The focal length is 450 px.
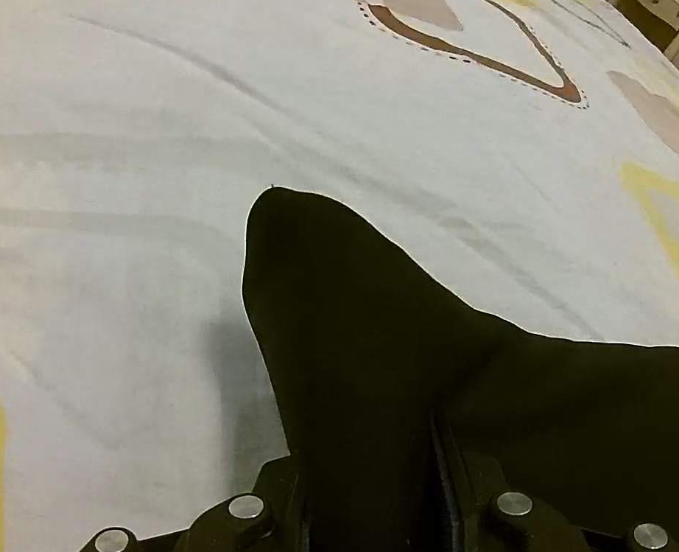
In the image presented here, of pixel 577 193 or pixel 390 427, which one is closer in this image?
pixel 390 427

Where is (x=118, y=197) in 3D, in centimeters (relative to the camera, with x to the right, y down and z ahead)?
(-9.3, -3.4, 17.2)

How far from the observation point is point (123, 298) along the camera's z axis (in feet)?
0.489

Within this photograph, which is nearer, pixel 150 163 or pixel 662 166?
pixel 150 163

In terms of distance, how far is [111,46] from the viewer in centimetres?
23.0

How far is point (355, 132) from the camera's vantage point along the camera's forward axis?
9.33 inches

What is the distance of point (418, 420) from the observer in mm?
104

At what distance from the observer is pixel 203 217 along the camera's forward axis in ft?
0.583

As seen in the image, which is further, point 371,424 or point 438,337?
point 438,337

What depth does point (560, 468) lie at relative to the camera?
12.4 cm

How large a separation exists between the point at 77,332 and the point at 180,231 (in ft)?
0.189

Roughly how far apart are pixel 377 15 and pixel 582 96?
0.769 feet

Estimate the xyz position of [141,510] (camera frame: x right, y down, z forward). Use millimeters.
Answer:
(-61, 68, 112)

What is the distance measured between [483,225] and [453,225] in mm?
19

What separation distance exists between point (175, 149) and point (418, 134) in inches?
5.42

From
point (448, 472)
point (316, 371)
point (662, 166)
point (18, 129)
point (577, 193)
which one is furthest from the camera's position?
point (662, 166)

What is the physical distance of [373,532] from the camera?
0.283 ft

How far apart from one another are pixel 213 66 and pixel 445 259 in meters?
0.174

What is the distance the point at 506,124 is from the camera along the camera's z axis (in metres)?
0.298

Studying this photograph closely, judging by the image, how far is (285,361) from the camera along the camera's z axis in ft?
0.376

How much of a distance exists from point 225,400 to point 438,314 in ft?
0.241

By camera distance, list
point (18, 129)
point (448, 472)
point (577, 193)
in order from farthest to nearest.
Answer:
1. point (577, 193)
2. point (18, 129)
3. point (448, 472)

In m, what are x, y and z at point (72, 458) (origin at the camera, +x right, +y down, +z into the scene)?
(-0.085, 0.054, 0.114)
